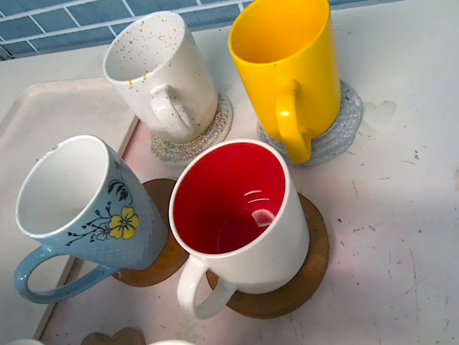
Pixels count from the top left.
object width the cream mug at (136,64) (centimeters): 8.3
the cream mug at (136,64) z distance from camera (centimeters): 36.1
